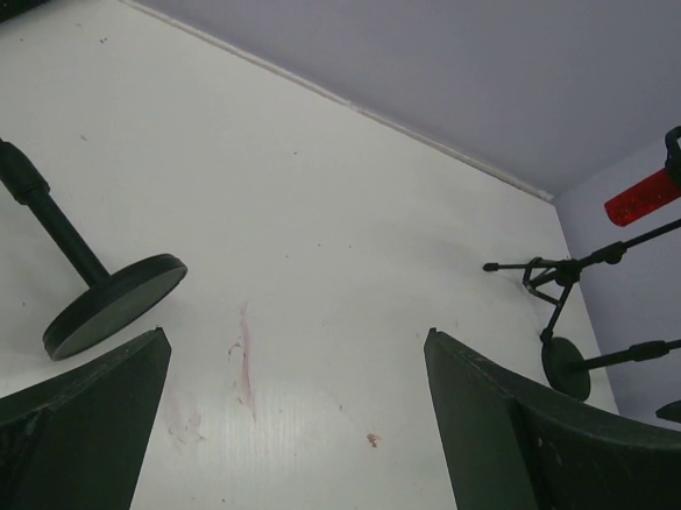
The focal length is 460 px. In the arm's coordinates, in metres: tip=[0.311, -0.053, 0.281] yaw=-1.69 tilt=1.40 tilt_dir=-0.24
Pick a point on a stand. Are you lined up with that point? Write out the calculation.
Stand: pixel (119, 297)
Where the gripper would land, going straight down: (115, 447)
Offset right in the picture ≈ -0.035 m
Offset up in the picture ≈ 0.072 m
Picture right, in the arm's axes = (cos(yaw), sin(yaw)) = (cos(-1.69), sin(-1.69)) = (-0.119, -0.993)
Picture up, in the arm's axes = (-sin(yaw), cos(yaw)) = (0.993, -0.119)
Move = offset right × picture right + offset up × picture up = -0.035 × (-0.119, -0.993) + 0.072 × (0.993, -0.119) = (0.076, 0.026) m
Target = tip + move = (0.311, -0.053) + (0.076, 0.026) = (0.387, -0.027) m
Length of the move = √(0.076² + 0.026²) = 0.080 m
Lined up (within 0.02 m)? 0.080 ≥ 0.02, so no
